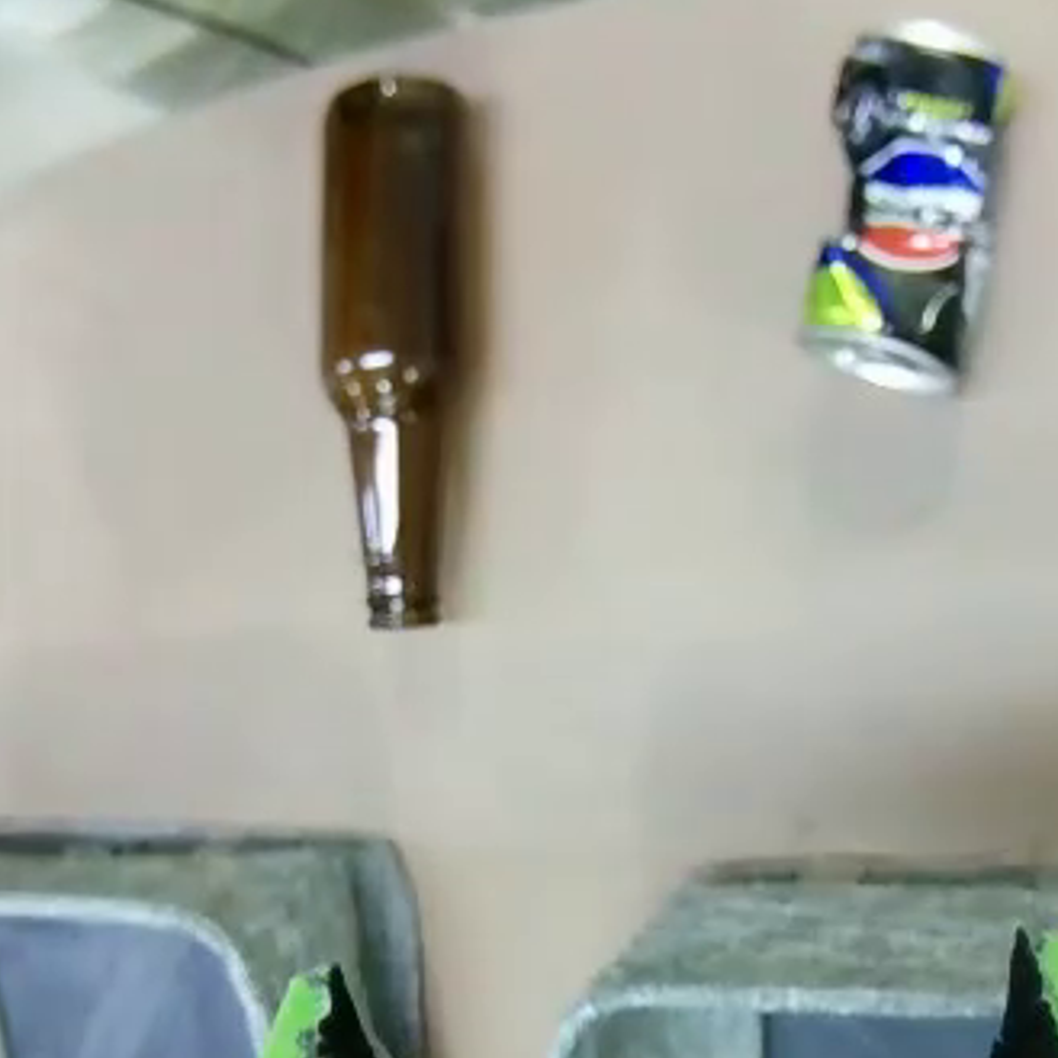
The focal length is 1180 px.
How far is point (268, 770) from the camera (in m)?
0.531
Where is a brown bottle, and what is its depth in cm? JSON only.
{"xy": [397, 130], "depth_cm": 42.9}
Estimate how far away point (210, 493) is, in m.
0.541
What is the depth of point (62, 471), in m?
0.593
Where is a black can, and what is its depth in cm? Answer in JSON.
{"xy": [895, 284], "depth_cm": 35.5}
